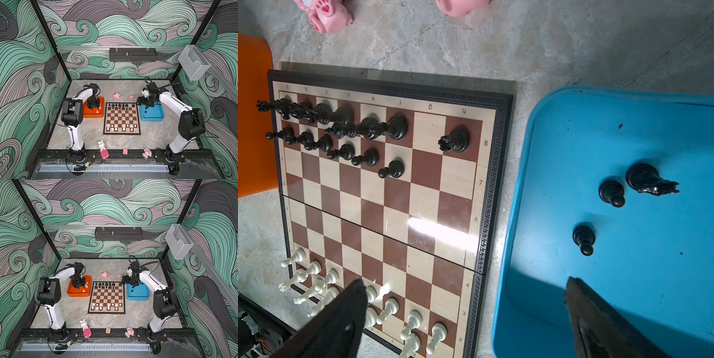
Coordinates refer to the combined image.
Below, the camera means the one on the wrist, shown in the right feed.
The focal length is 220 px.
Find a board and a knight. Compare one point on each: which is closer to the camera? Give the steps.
Board: pixel (381, 210), depth ≈ 22.8 cm
Knight: pixel (647, 178), depth ≈ 13.6 cm
Compare the depths: 13.6 < 22.8
Closer to the camera: knight
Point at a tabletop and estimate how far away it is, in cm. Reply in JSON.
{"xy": [583, 40], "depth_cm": 15.2}
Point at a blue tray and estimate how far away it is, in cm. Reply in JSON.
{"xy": [684, 125], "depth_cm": 13.8}
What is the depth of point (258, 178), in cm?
27.7
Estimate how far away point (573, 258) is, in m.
0.178
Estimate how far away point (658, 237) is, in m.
0.154
